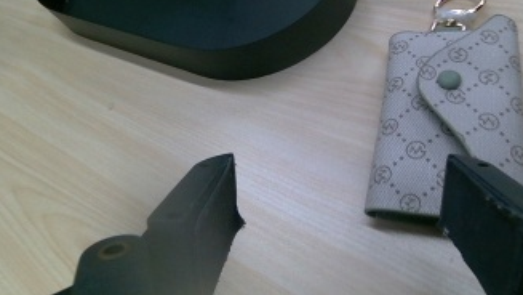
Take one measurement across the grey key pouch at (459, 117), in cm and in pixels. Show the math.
Real span ≈ 6.1 cm
Edge pixels: (380, 123), (522, 114)
Apparent span = √((522 - 380)² + (123 - 114)²) = 142 px
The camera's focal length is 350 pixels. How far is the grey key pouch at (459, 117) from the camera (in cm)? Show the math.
Distance = focal length · real span / apparent span = 350 · 6.1 / 142 = 15.0 cm
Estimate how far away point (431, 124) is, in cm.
15.7
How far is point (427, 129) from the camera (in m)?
0.156
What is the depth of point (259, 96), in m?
0.217
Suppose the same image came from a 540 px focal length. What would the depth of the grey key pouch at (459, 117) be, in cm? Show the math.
Distance = focal length · real span / apparent span = 540 · 6.1 / 142 = 23.2 cm
